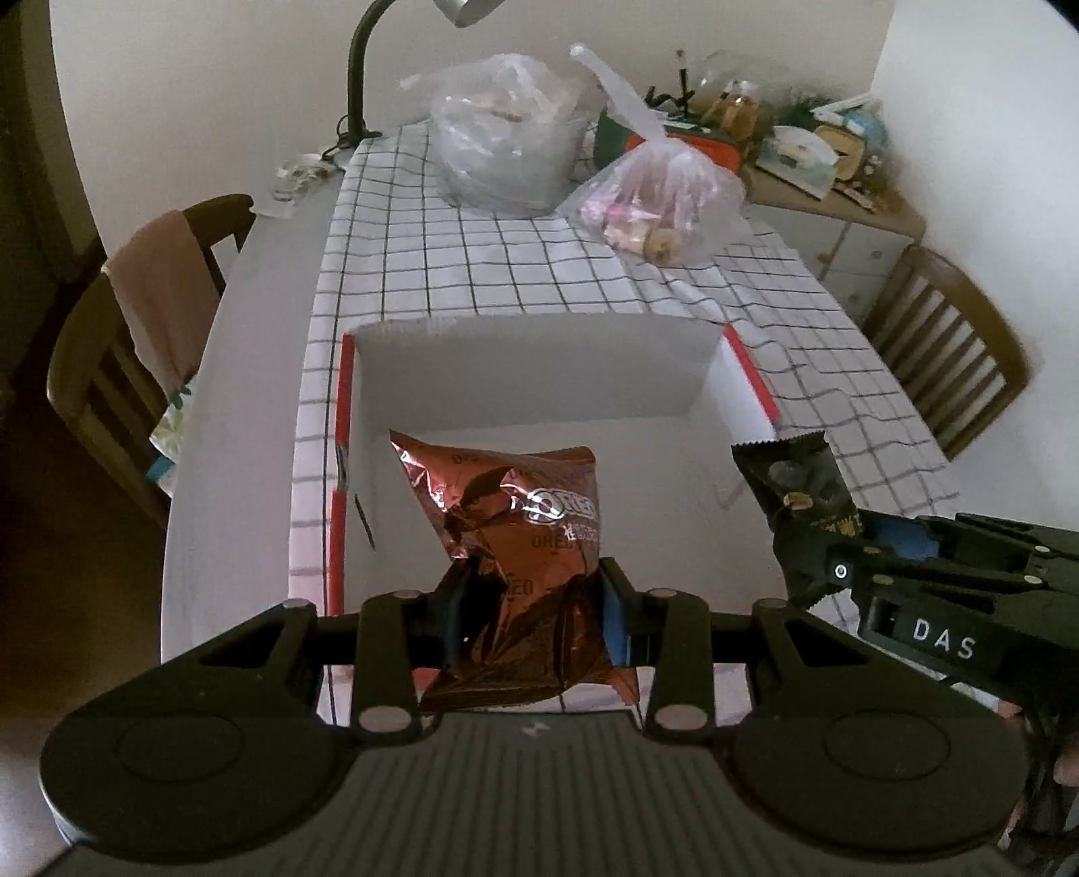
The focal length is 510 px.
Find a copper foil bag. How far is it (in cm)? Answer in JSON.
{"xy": [518, 513], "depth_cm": 14.3}
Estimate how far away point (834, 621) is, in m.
0.339
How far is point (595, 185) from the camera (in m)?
0.568
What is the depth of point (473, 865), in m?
0.036
